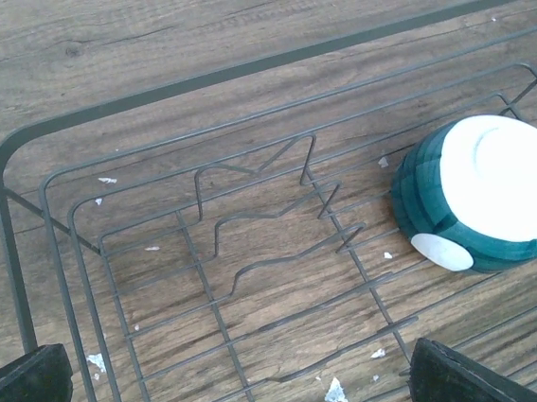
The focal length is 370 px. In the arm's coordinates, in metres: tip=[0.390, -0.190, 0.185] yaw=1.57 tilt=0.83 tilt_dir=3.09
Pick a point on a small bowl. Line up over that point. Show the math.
Small bowl: pixel (464, 186)
Going straight down, the gripper lands at: (227, 376)
Gap right in the picture ≈ 0.147 m
Gap up in the picture ≈ 0.108 m
Picture right, in the arm's axes = (cos(yaw), sin(yaw)) = (cos(1.57), sin(1.57)) = (0.001, 1.000)
Picture up, in the arm's axes = (-sin(yaw), cos(yaw)) = (-1.000, 0.001)
Move = gap right × picture right + gap up × picture up = 0.147 × (0.001, 1.000) + 0.108 × (-1.000, 0.001) = (-0.108, 0.147) m
Target = tip + move = (0.390, -0.190) + (-0.108, 0.147) = (0.282, -0.043) m
Distance to move = √((-0.108)² + 0.147²) = 0.182 m
Lined up already (within 0.02 m)? 0.182 ≥ 0.02, so no
